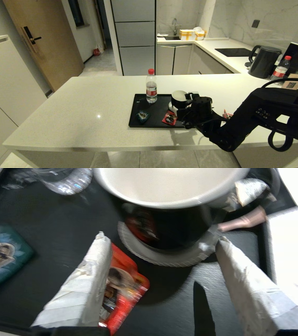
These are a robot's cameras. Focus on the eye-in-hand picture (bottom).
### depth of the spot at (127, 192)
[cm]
around 9.5 centimeters

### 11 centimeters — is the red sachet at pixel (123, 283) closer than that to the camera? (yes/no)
no

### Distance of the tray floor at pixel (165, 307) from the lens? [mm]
around 155 millimeters

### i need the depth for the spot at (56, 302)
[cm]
around 6.9 centimeters

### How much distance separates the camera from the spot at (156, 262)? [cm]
around 16.6 centimeters

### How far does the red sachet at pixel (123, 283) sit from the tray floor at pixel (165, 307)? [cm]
around 4.5 centimeters

